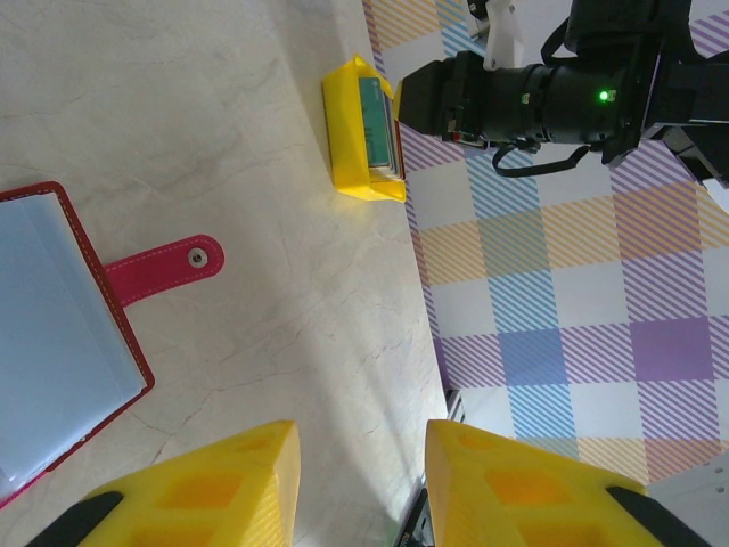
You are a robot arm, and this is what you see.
<question>Find the distance between the surface at [395, 205] and the camera. Measure in centimetres. Leave out the unit.</question>
<answer>56.9</answer>
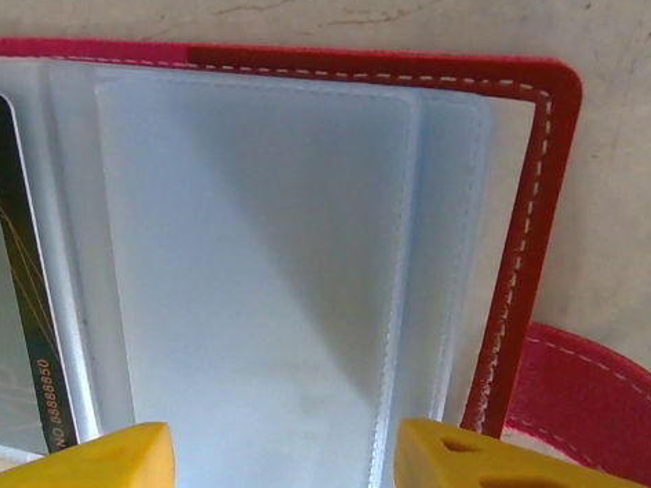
<question>Find the distance between the surface at [545, 248] and the camera. Measure in centimetres. Leave out the unit.</question>
<answer>8.5</answer>
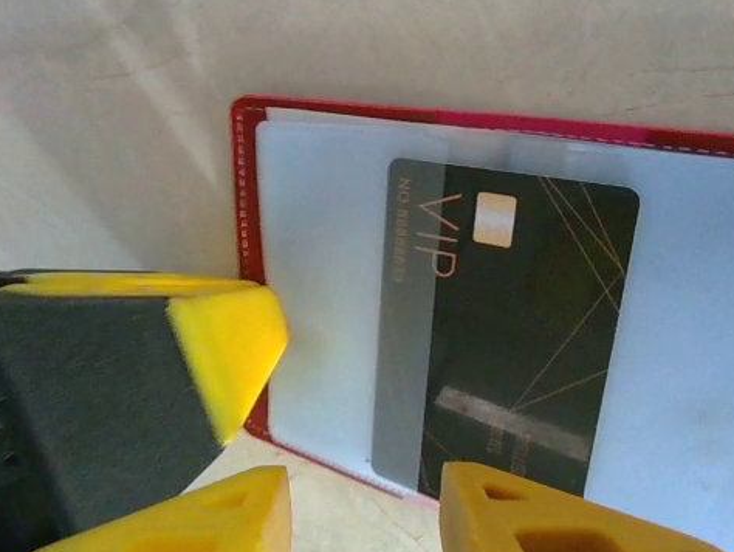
<question>Find the distance between the surface at [318, 16] and the camera. Measure in centimetres. Leave out the unit.</question>
<answer>14.8</answer>
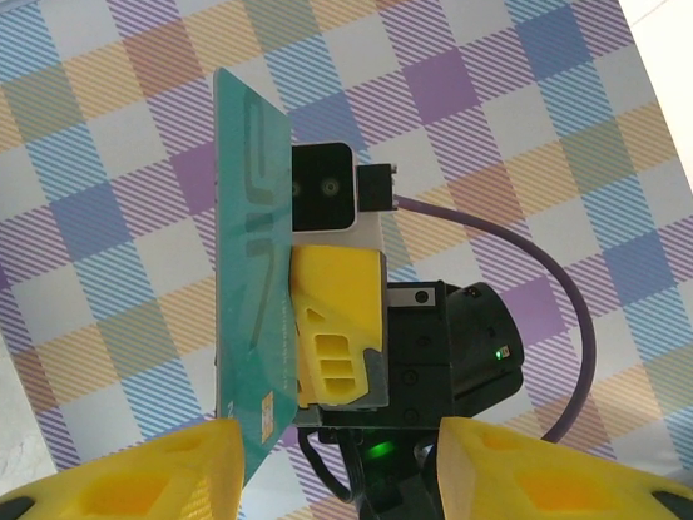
<question>Find the distance between the surface at [364, 337] and the camera. Measure in centimetres. Leave out the unit.</question>
<answer>14.7</answer>
